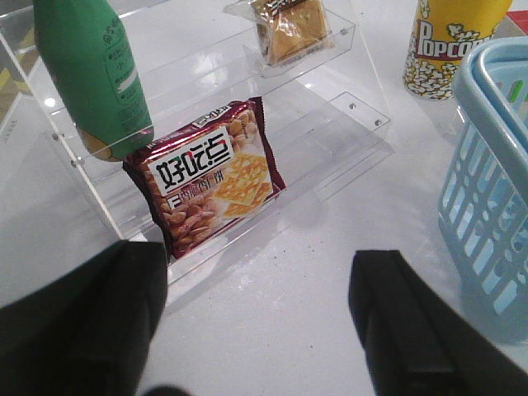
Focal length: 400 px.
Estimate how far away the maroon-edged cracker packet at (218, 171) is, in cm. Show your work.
Physical span ≈ 13.6 cm
Edge pixels: (149, 208), (269, 145)
Apparent span = sqrt((269 - 149)^2 + (208 - 145)^2) = 136 px
Depth = focal length * physical span / apparent span = 400 * 13.6 / 136 = 40.0 cm
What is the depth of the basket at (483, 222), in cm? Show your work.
Physical span ≈ 22.6 cm
Edge pixels: (483, 44), (483, 300)
Apparent span = 300 - 44 = 256 px
Depth = focal length * physical span / apparent span = 400 * 22.6 / 256 = 35.3 cm
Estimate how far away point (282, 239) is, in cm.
44.1
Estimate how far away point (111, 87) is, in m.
0.325
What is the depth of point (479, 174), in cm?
34.3
